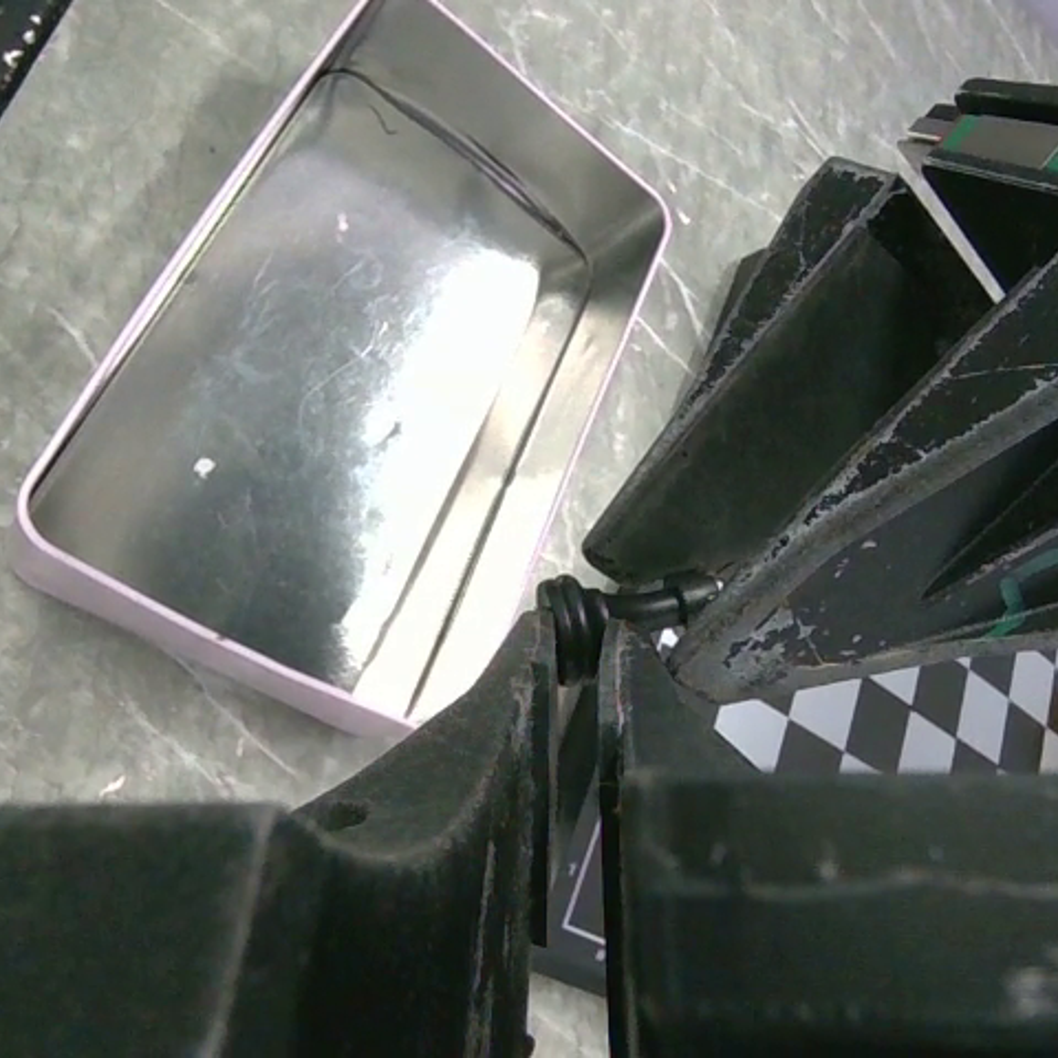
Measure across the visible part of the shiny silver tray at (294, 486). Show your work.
Actual span ≈ 13.0 cm
Edges: (176, 255), (554, 507)
Span in pixels = √((554 − 176)² + (507 − 255)²) = 454 px
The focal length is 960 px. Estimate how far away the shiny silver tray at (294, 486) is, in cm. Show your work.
Distance from the camera = focal length × actual span / span in pixels = 960 × 13.0 / 454 = 27.5 cm
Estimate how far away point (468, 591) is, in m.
0.299
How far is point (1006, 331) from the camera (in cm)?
11.7
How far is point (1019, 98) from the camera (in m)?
0.138
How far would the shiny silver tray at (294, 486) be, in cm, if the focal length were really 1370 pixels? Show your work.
Distance from the camera = focal length × actual span / span in pixels = 1370 × 13.0 / 454 = 39.2 cm
